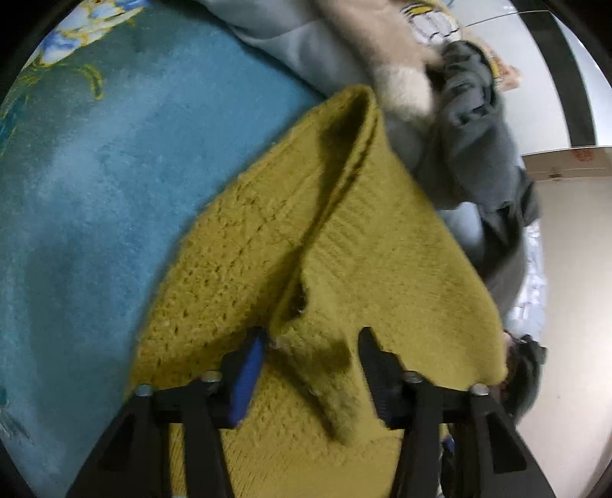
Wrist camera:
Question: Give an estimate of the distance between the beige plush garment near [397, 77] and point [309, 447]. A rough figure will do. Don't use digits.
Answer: twenty-seven centimetres

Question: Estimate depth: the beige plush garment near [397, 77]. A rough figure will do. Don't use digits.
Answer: thirteen centimetres

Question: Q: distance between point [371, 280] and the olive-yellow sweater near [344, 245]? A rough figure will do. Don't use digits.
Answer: three centimetres

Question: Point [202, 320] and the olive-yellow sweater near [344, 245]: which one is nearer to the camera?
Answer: point [202, 320]

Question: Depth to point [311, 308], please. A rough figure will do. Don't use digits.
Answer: eleven centimetres

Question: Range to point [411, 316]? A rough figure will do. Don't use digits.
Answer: sixteen centimetres

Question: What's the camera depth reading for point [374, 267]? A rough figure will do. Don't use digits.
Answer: fourteen centimetres

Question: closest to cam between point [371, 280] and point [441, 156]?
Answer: point [371, 280]

